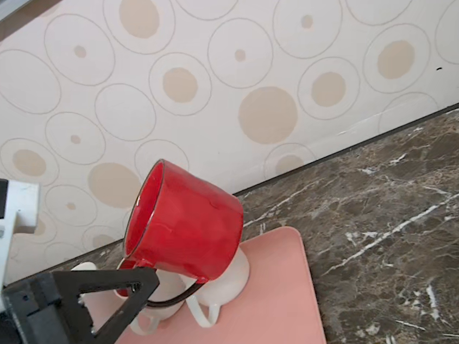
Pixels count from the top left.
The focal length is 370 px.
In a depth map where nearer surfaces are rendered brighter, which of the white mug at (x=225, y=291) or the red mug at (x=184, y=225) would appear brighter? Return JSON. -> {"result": "the red mug"}
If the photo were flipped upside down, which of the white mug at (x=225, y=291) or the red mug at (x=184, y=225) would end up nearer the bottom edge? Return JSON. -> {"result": "the red mug"}
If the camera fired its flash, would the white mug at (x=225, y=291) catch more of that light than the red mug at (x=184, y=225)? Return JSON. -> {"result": "no"}
